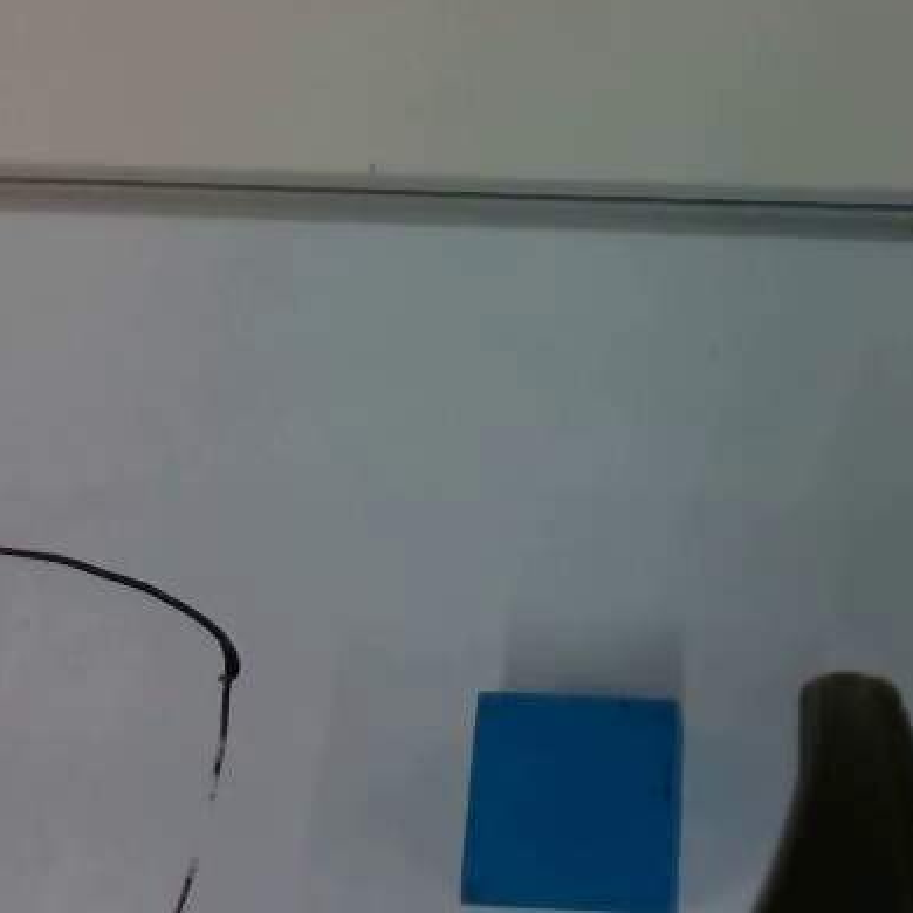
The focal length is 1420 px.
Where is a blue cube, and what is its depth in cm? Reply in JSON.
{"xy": [577, 778], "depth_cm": 34.5}
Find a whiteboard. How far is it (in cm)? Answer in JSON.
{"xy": [462, 457], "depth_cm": 42.9}
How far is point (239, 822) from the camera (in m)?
0.395
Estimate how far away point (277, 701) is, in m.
0.406
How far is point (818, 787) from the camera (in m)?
0.097
